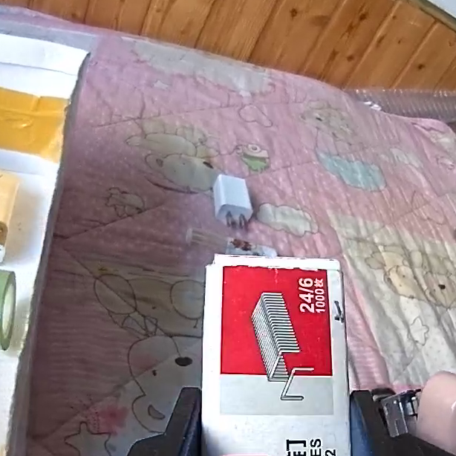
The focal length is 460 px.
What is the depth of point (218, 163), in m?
0.470
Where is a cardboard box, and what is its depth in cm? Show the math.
Pixel: (276, 359)
Edge pixels: (203, 393), (347, 393)
Size in pixels = 347 - 203 = 144 px
Real size: about 3.7 cm
Depth = focal length * real size / size in pixels = 460 * 3.7 / 144 = 11.8 cm
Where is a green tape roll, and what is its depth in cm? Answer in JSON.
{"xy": [0, 298], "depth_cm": 22.2}
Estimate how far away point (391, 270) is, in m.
0.478
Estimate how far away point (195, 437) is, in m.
0.102
